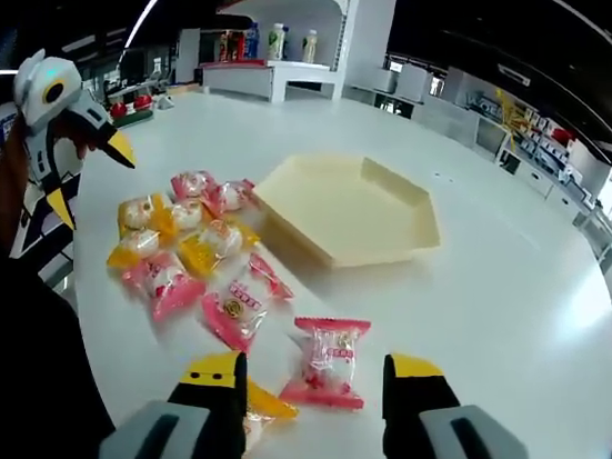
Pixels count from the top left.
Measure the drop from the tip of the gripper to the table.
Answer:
33 millimeters
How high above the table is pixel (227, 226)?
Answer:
23 millimeters
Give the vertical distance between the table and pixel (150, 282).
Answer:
21 millimeters
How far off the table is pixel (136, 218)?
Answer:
16 millimeters
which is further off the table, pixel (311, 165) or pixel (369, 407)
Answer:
Pixel (311, 165)
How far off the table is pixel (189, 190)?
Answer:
17 millimeters
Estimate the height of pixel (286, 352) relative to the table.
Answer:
0 millimeters
